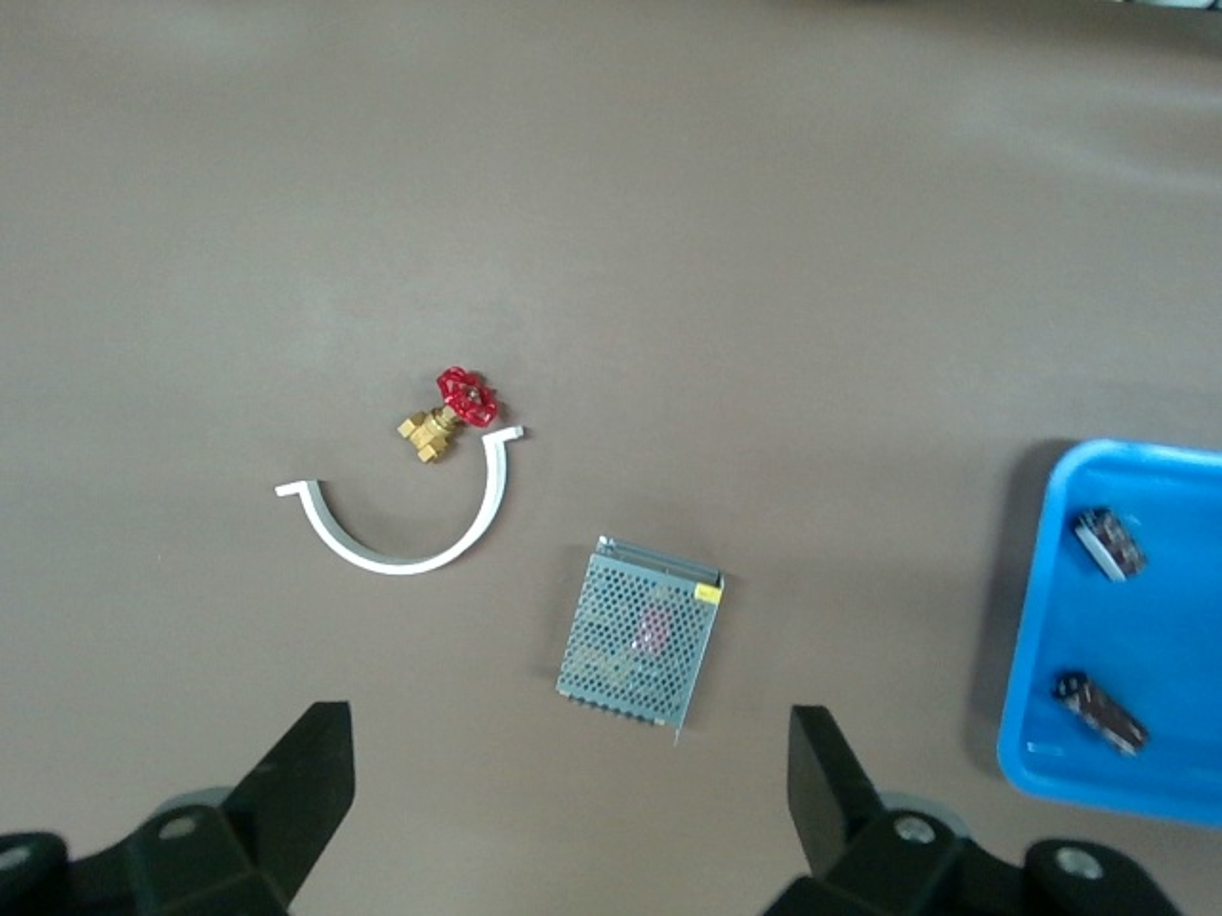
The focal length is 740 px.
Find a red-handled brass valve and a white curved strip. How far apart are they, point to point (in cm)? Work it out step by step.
Red-handled brass valve: at (468, 401), depth ≈ 53.6 cm
White curved strip: at (325, 523), depth ≈ 57.9 cm
Gap across the image ≈ 15.2 cm
Depth gap = 57.9 - 53.6 = 4.3 cm
Total distance = √(gap across the image² + depth gap²) = √(15.2² + 4.3²) = 15.8 cm
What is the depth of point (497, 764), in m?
0.602
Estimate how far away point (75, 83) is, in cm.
58.2
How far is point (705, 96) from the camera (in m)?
0.540
